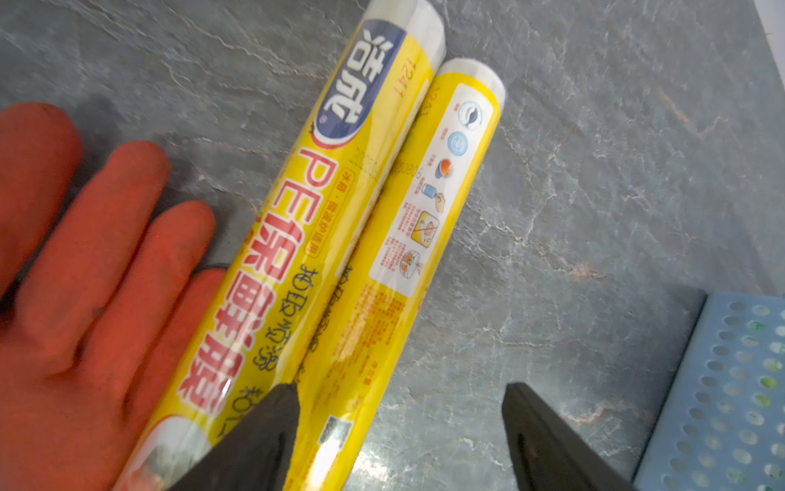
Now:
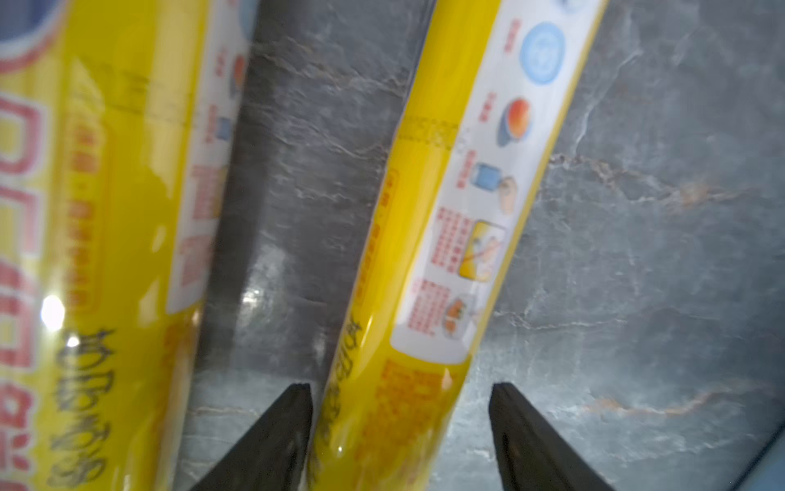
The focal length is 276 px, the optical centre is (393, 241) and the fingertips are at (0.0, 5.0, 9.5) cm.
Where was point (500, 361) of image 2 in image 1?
[485, 364]
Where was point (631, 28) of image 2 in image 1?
[551, 183]
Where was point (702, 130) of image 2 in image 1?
[584, 238]
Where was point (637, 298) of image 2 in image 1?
[559, 331]
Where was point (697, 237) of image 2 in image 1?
[587, 297]
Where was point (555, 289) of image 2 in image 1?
[517, 317]
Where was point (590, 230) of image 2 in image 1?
[534, 283]
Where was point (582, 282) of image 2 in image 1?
[531, 316]
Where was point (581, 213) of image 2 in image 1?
[530, 272]
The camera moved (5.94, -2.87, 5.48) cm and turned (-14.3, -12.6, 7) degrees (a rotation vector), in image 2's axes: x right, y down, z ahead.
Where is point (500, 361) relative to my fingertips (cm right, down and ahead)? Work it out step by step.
Same point in image 1: (485, 364)
Lens distortion: small
Corrected for the turn = (485, 364) rotated by (14.3, 12.6, -7) degrees = (560, 281)
Parallax in y = 281 - 361 = -80 px
Pixels from centre = 281 - 241 = 40 px
Depth = (focal length × move down - pixels from centre × move ahead) / parallax = (276 × (-2.87) - 40 × 5.48) / (-80) = (-792.12 - 219.2) / (-80) = -1011.32 / (-80) = 12.6 cm
Right of the camera ≈ 4.9 cm
Down from the camera ≈ 5.1 cm
From the fingertips = (right, down, depth) - fingertips = (4.9, 5.1, 12.6) - (0.0, 5.0, 9.5) = (4.9, 0.1, 3.1) cm
Between the fingers? no
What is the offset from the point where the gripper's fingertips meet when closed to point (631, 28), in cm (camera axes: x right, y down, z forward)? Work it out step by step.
Same point in image 1: (551, 183)
Lens distortion: small, but non-square pixels can throw off triangulation
Depth ≈ 9.6 cm
Right of the camera ≈ 8.3 cm
Down from the camera ≈ -7.0 cm
From the fingertips = (right, down, depth) - fingertips = (8.3, -7.0, 9.6) - (0.0, 5.0, 9.5) = (8.3, -12.0, 0.1) cm
Between the fingers? no
